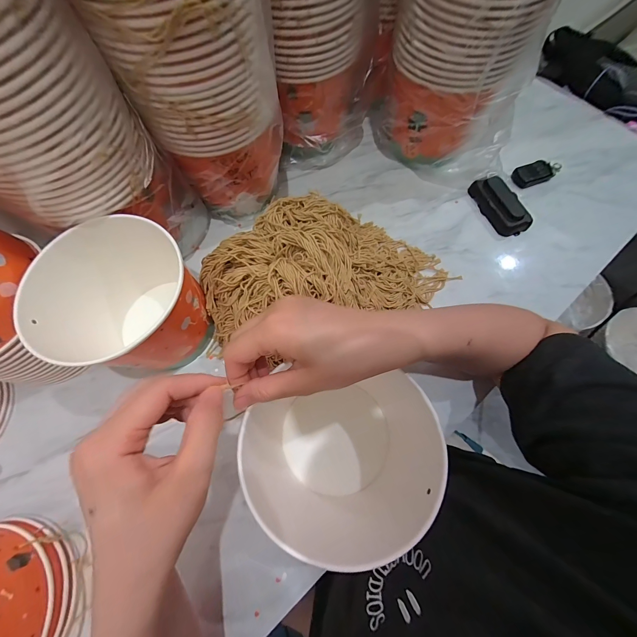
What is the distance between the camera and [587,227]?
1.374 ft

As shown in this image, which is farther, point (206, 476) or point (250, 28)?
point (250, 28)

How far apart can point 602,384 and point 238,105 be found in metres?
0.431

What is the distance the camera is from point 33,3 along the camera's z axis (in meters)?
0.199

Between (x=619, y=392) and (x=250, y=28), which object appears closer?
(x=619, y=392)

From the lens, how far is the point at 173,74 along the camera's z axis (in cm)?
26.0

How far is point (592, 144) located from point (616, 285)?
0.901ft

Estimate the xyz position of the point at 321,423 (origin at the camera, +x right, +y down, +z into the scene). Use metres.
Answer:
(0.004, 0.133, 0.361)

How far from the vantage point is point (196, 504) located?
16.5cm

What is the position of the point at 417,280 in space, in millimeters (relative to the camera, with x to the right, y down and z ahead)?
(146, -56, 419)

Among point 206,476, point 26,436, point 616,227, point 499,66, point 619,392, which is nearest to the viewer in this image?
point 206,476

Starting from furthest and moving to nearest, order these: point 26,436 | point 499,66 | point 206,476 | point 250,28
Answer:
point 26,436 > point 499,66 > point 250,28 > point 206,476

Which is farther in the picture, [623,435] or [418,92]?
[418,92]

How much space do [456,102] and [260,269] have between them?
0.328m

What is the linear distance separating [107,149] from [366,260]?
0.297 metres

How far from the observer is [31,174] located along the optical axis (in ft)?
0.816

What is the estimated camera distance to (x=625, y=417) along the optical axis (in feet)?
0.642

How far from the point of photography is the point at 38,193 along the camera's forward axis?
0.266m

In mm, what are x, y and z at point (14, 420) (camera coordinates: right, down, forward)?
(-402, 135, 375)

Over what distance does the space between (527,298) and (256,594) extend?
513 millimetres

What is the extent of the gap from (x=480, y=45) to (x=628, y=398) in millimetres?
374

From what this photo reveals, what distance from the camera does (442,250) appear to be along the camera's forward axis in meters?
0.447

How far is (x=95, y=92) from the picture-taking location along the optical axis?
252 mm
